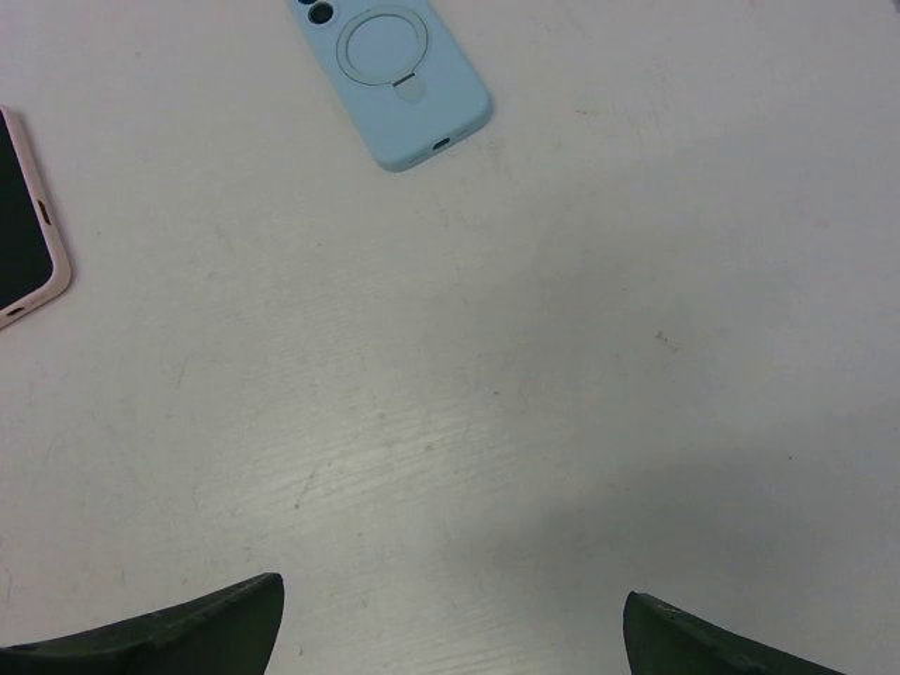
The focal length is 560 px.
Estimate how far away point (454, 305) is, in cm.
27.3
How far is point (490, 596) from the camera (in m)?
0.27
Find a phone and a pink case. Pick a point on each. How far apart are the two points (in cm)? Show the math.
Phone: at (408, 85), depth ≈ 27.6 cm
Pink case: at (61, 277), depth ≈ 30.2 cm
Gap in the image plane ≈ 21.5 cm
Depth gap = 30.2 − 27.6 = 2.6 cm
Straight-line distance = √(gap in the image plane² + depth gap²) = √(21.5² + 2.6²) = 21.7 cm
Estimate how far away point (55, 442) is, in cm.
30.7
